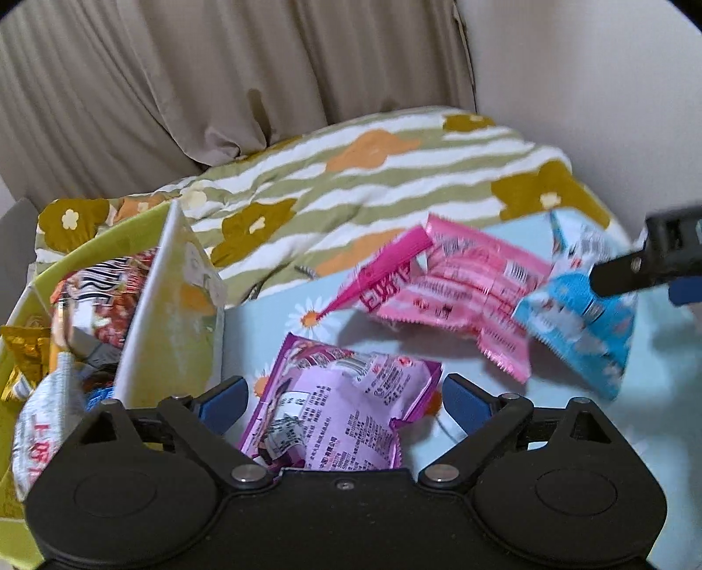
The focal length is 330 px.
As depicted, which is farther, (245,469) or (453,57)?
(453,57)

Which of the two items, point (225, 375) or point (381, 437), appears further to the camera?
point (225, 375)

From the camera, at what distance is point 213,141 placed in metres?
1.11

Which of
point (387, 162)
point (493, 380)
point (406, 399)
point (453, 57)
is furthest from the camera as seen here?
point (453, 57)

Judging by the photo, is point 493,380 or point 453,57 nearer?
point 493,380

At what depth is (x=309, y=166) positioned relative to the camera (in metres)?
0.93

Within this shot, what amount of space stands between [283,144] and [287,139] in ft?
0.33

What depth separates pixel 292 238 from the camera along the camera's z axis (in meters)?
0.68

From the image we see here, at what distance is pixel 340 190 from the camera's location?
2.527 feet

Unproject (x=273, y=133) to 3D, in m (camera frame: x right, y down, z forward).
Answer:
(-0.293, -0.702, 1.188)

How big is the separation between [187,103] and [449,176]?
39.22 inches

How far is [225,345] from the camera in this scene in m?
0.30

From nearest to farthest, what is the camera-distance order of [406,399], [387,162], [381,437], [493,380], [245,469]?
[245,469], [381,437], [406,399], [493,380], [387,162]

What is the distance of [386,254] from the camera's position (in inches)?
9.26

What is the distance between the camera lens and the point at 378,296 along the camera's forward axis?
23.4 cm

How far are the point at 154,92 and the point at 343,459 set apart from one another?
4.290ft

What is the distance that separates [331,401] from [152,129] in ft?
4.65

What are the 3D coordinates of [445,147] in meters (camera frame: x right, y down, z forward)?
(0.290, -0.454, 0.837)

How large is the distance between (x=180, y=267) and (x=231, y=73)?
114.5 cm

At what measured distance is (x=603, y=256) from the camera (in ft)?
0.57

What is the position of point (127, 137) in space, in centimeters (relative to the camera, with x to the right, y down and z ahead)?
(-93.0, -71.6, 103.1)

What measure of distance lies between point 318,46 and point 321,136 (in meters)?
0.47

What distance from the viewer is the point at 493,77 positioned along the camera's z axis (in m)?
0.96
